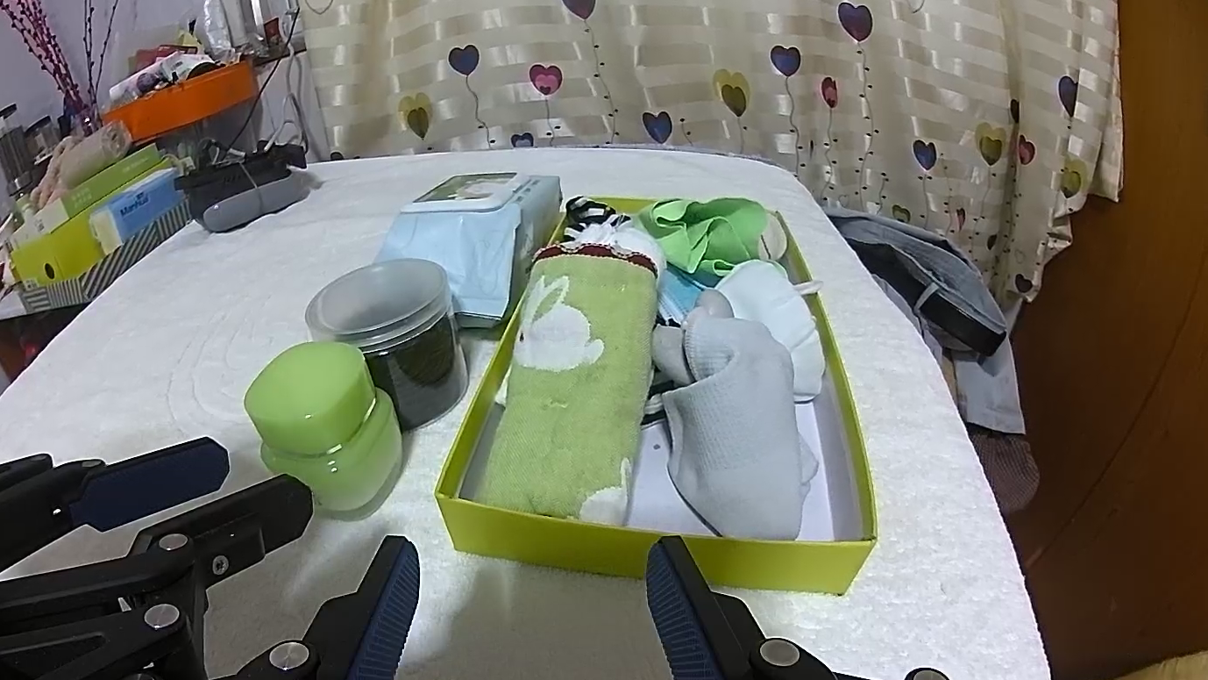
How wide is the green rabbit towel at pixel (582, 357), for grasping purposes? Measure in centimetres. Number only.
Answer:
5.2
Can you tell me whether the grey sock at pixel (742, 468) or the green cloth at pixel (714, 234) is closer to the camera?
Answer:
grey sock
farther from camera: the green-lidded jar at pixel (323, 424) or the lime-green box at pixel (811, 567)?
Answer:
green-lidded jar
